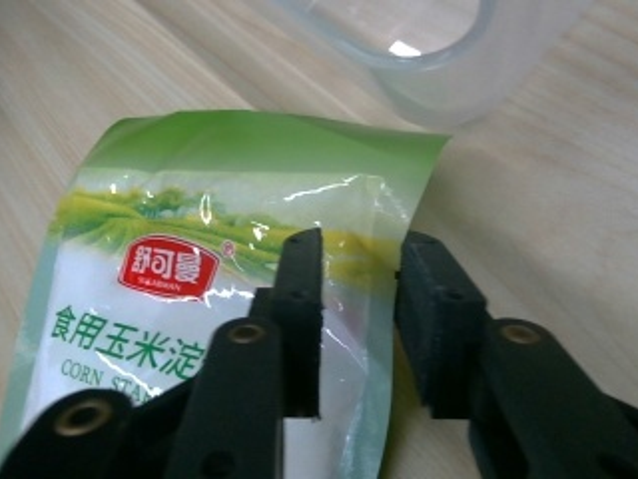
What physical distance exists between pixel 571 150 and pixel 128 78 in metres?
0.19

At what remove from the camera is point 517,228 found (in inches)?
4.94

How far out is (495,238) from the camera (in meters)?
0.13

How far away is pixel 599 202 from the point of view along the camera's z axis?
0.389 feet

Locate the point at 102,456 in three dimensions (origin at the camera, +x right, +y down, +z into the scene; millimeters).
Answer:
(-26, 26, 51)

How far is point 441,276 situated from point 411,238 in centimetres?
1.8

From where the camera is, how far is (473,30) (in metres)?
0.14

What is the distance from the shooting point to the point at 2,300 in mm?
206

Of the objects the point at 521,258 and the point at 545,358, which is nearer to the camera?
the point at 545,358

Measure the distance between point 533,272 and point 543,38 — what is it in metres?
0.07

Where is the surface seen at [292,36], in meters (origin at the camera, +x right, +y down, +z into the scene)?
(-0.011, -0.080, 0.171)

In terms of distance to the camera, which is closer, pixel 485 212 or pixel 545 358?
pixel 545 358

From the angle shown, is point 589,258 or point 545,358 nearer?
point 545,358

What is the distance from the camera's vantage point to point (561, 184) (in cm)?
12.3

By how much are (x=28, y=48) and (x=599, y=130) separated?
281mm

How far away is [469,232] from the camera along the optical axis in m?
0.13

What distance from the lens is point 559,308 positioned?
117 millimetres
